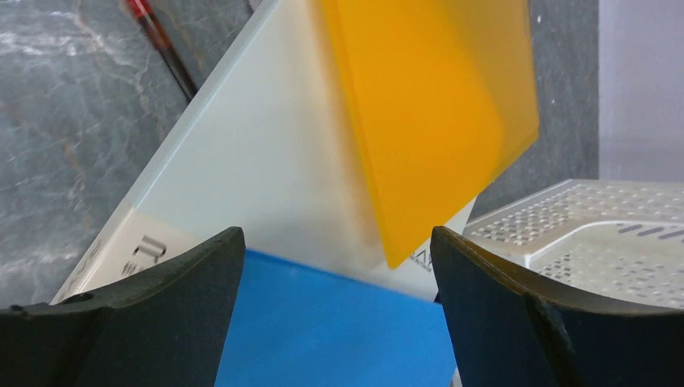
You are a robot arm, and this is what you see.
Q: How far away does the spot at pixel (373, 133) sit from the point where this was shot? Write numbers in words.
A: twenty centimetres
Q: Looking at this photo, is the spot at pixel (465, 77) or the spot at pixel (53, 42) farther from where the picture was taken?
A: the spot at pixel (465, 77)
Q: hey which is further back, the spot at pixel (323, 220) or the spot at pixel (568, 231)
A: the spot at pixel (568, 231)
